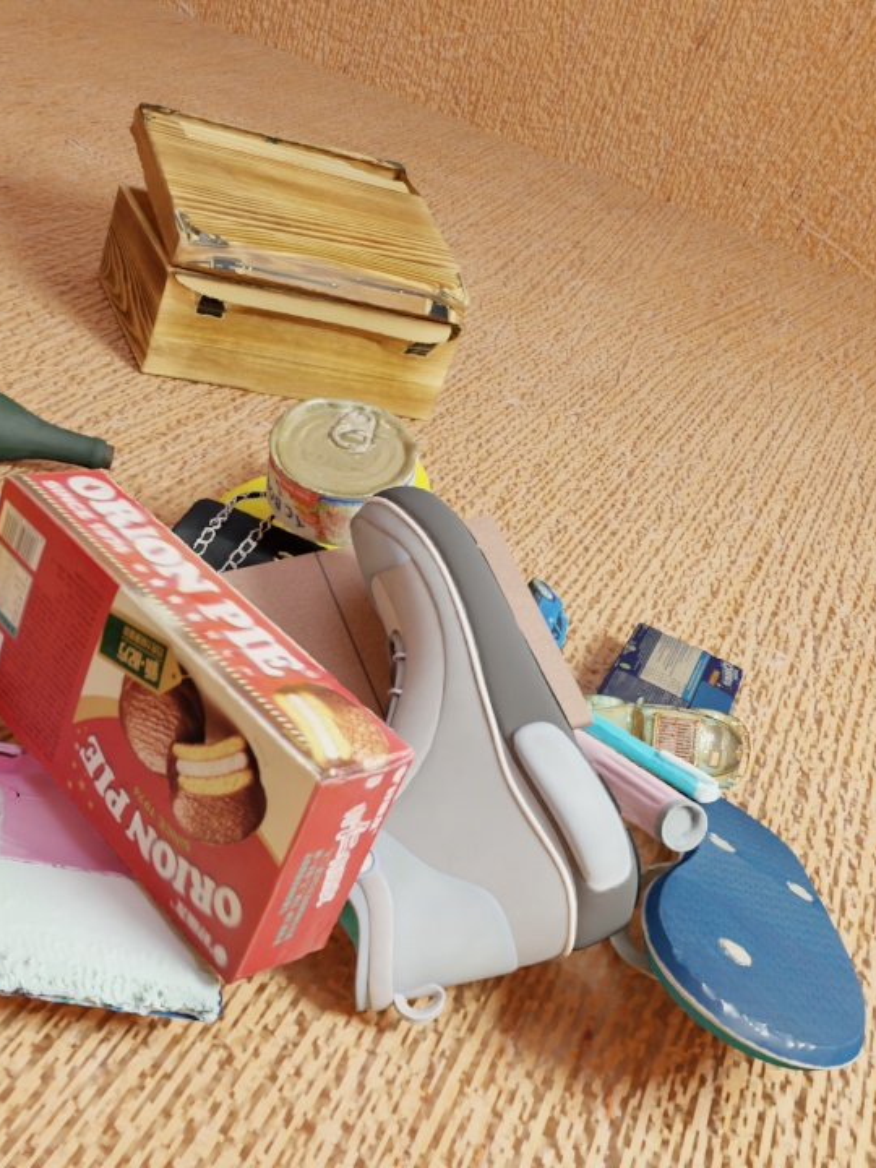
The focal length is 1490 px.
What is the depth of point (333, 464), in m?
0.83
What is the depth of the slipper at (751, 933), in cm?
75.3
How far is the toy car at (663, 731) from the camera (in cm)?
88.4
